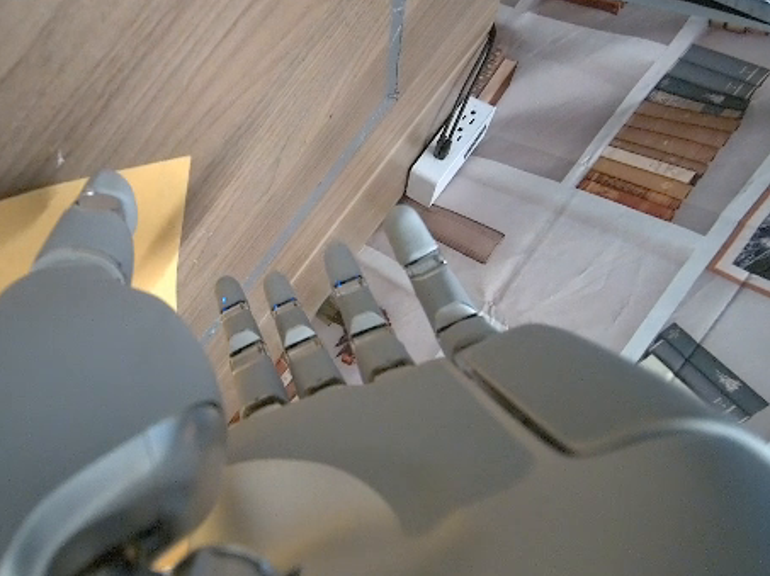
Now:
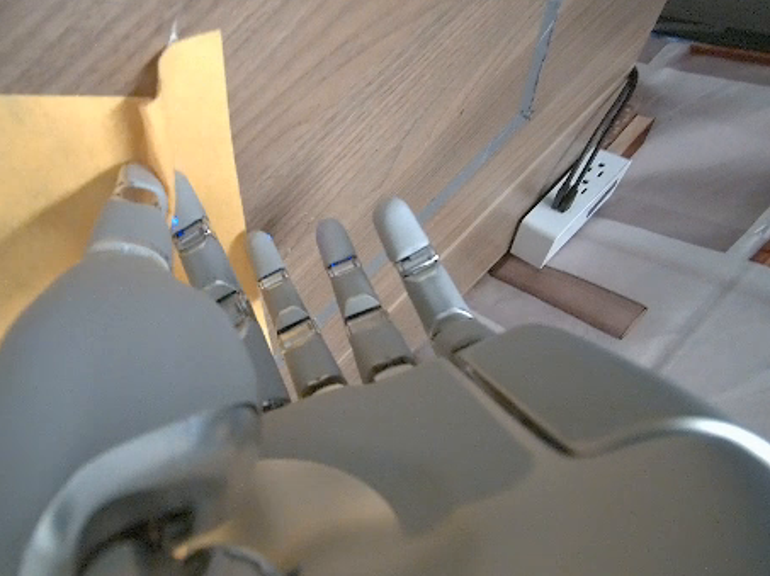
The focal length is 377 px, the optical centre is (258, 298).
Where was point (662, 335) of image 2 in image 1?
[513, 257]
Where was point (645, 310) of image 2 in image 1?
[503, 236]
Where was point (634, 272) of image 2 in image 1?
[498, 204]
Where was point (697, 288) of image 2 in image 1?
[540, 214]
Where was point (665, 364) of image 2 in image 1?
[513, 281]
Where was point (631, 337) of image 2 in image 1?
[492, 261]
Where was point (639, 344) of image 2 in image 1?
[498, 266]
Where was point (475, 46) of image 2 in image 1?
[330, 70]
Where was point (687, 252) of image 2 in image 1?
[536, 183]
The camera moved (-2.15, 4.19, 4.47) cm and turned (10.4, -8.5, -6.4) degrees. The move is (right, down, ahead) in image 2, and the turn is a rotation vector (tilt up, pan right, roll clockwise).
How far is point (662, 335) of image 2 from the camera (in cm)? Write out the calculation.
Match in image 1: (513, 257)
Lens distortion: small
Corrected for the turn = (513, 257) rotated by (-10.4, 8.5, 6.4) degrees = (605, 361)
Disparity in x = 605 - 662 = -57 px
Pixels from centre = 605 - 258 = 347 px
Depth = (focal length * move right - pixels from centre * move ahead) / disparity = (377 * (-2.15) - 347 * 4.47) / (-57) = (-810.55 - 1551.09) / (-57) = -2361.64 / (-57) = 41.4 cm
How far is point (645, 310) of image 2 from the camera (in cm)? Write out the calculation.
Match in image 1: (503, 236)
Lens distortion: small
Corrected for the turn = (503, 236) rotated by (-10.4, 8.5, 6.4) degrees = (592, 336)
Disparity in x = 592 - 645 = -53 px
Pixels from centre = 592 - 258 = 334 px
Depth = (focal length * move right - pixels from centre * move ahead) / disparity = (377 * (-2.15) - 334 * 4.47) / (-53) = (-810.55 - 1492.98) / (-53) = -2303.53 / (-53) = 43.5 cm
